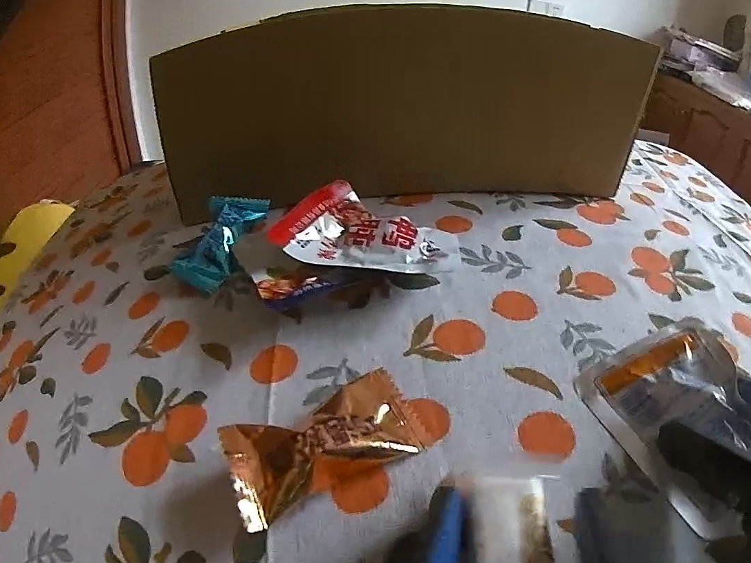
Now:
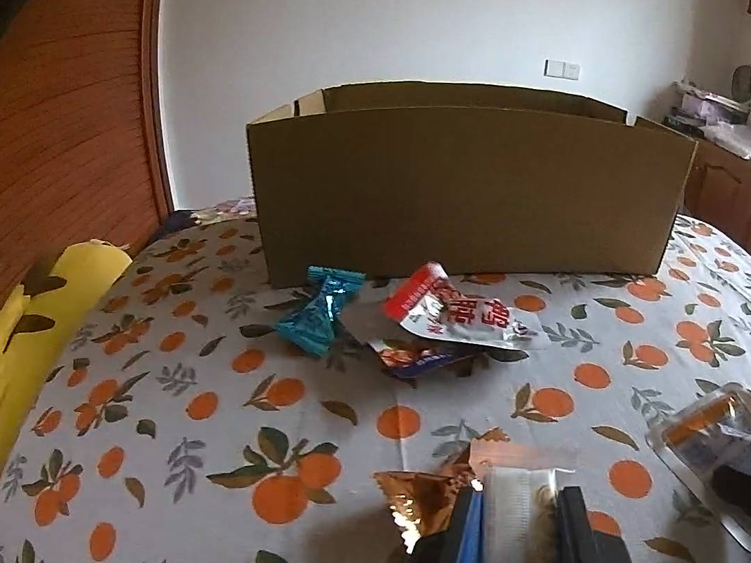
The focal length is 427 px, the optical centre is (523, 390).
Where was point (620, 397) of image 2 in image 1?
[547, 332]
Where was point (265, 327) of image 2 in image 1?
[164, 267]
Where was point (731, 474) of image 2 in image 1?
[685, 436]
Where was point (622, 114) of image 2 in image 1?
[586, 26]
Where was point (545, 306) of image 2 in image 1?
[472, 227]
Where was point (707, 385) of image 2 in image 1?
[662, 320]
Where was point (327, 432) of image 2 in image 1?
[199, 378]
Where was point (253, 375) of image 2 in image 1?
[145, 320]
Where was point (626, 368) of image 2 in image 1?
[561, 297]
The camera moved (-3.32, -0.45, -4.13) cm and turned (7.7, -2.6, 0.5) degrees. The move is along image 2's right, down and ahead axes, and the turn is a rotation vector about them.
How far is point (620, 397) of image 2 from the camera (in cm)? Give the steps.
In image 1: (547, 332)
Lens distortion: small
Corrected for the turn = (547, 332) rotated by (-7.7, 2.6, -0.5) degrees = (566, 389)
Shift in x = 566 − 620 = -54 px
Pixels from centre = 566 − 523 = 43 px
Depth = (focal length × move right − pixels from centre × move ahead) / shift = (427 × (-3.32) − 43 × (-4.13)) / (-54) = (-1417.64 − (-177.59)) / (-54) = -1240.05 / (-54) = 23.0 cm
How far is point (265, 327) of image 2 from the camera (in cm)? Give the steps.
In image 1: (164, 267)
Lens distortion: too large to triangulate
Estimated depth ≈ 22.8 cm
